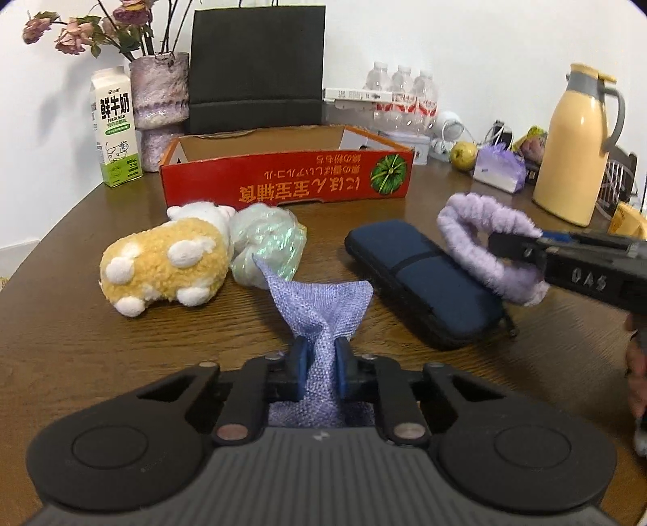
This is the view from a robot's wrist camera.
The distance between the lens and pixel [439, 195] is 44.4 centimetres.
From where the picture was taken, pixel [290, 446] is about 5.5 centimetres away.
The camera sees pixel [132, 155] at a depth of 46.0 centimetres.
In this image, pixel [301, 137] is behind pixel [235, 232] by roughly 30.3 centimetres.
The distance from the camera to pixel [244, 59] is 44.3 centimetres.
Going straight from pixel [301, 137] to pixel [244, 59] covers 19.3 centimetres.
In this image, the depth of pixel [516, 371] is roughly 16.6 centimetres.
